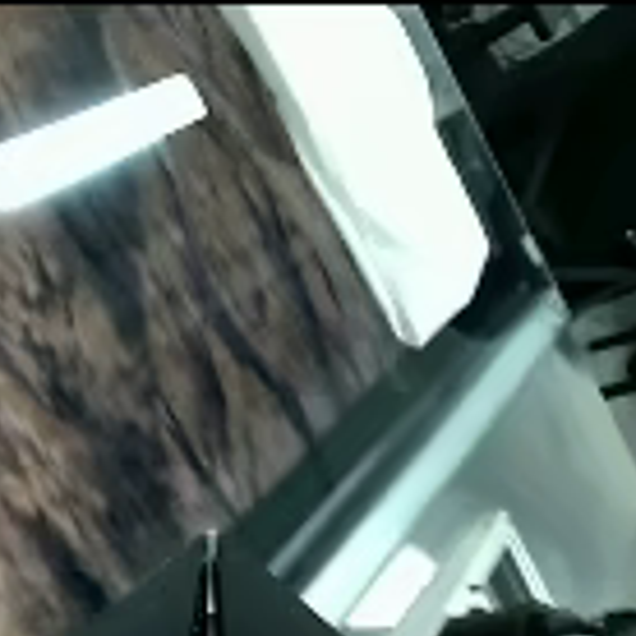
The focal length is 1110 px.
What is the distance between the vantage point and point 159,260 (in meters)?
0.74

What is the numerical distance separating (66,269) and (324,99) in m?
0.38

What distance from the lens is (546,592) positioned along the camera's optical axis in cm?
99.0

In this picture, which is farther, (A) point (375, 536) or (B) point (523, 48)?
(B) point (523, 48)

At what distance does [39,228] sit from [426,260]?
454mm

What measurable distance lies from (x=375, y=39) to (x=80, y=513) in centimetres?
62.9

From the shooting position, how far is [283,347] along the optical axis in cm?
81.8

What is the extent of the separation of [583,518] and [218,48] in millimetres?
590

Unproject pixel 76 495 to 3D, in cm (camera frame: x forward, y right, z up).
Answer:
(61.1, -13.6, -10.0)

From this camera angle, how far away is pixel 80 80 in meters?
0.73

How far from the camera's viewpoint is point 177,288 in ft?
2.44

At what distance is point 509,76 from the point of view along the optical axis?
1819mm

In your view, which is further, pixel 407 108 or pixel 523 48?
pixel 523 48

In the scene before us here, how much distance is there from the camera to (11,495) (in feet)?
1.89

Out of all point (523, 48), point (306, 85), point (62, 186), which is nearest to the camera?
point (62, 186)

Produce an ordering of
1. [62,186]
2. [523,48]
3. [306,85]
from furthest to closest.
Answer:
[523,48] > [306,85] > [62,186]

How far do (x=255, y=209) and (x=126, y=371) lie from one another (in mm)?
215

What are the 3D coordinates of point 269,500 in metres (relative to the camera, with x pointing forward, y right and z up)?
(0.748, -0.032, -0.124)

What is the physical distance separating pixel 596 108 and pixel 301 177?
924 millimetres

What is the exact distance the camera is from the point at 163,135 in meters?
0.79

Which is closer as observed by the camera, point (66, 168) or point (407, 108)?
point (66, 168)

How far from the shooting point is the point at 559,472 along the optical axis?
1.11m

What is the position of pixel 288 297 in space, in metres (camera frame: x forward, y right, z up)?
(0.843, -0.023, 0.016)
